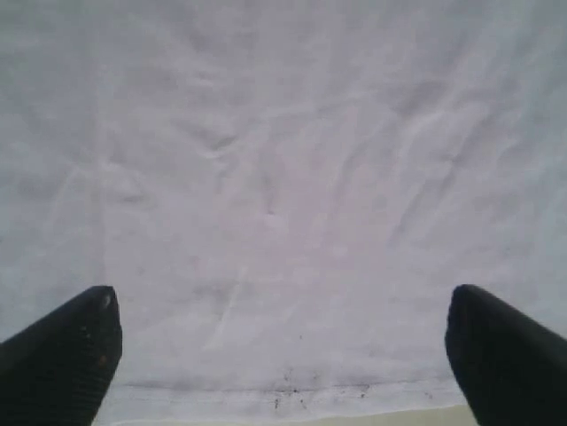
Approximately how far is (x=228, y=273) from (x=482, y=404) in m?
0.139

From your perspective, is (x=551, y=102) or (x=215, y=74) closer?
(x=215, y=74)

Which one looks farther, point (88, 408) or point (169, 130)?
point (169, 130)

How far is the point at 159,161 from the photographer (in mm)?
202

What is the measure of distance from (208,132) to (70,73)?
62mm

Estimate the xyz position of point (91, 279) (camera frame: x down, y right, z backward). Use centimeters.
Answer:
(3.9, -9.0, -20.8)

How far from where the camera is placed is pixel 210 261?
21.7cm

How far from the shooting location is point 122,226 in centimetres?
20.5

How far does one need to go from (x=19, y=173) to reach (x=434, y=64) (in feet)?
0.649

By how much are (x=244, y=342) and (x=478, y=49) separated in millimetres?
189

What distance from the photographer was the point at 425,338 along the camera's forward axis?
0.827ft

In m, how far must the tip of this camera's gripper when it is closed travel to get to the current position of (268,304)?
0.111

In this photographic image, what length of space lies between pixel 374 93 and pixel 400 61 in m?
0.020

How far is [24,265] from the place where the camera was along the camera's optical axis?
20.1 centimetres

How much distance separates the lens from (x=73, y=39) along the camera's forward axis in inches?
7.24

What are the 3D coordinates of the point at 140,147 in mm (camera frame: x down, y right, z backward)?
(-22, -64, -199)

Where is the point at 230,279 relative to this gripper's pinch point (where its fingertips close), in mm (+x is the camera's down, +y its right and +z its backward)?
(8, -27, -101)

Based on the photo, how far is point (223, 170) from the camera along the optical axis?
0.683ft

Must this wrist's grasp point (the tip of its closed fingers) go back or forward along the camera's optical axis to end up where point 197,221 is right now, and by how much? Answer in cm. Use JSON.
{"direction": "forward", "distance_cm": 9.1}

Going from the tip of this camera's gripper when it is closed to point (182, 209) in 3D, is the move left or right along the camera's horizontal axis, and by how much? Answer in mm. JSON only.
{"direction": "left", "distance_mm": 49}

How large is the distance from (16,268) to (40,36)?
10.2 cm

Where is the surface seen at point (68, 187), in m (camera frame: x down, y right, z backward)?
(-0.004, -0.095, -0.197)

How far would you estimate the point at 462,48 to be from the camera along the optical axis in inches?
8.45

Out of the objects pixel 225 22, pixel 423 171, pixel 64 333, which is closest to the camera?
pixel 64 333

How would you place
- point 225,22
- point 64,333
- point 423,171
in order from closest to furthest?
point 64,333, point 225,22, point 423,171

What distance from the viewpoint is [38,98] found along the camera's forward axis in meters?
0.186
